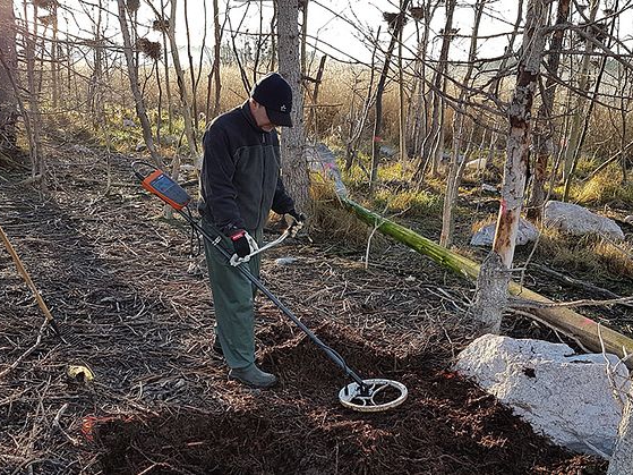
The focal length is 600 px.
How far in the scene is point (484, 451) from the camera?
2.67 m

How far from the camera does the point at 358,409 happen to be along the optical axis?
2.99 metres

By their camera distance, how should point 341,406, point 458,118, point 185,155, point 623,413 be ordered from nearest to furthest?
point 623,413, point 341,406, point 458,118, point 185,155

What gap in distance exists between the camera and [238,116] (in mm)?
3223

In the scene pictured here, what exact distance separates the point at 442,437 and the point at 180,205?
1811mm

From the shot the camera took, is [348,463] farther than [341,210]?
No

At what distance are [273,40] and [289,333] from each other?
4262 mm

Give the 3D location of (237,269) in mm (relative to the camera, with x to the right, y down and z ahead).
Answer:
(-428, 172, 3301)

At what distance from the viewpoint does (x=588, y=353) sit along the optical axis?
3531mm

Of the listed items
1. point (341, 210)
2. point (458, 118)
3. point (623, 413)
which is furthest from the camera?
point (341, 210)

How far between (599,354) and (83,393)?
9.10 ft

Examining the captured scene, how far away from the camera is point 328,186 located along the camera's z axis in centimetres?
642

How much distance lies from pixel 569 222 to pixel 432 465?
4639mm

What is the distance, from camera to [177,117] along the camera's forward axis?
15036 mm

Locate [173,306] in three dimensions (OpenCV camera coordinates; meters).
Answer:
(-1.00, 0.49, 4.32)

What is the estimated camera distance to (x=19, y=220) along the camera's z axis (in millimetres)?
6109

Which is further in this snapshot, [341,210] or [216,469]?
[341,210]

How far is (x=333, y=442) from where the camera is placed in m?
2.76

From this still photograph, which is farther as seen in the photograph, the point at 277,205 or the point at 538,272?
the point at 538,272

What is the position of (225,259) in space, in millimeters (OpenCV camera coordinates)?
(-482, 115, 3257)

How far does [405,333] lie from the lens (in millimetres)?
3981

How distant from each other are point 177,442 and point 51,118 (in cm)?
1062

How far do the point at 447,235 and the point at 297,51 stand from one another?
2162 millimetres
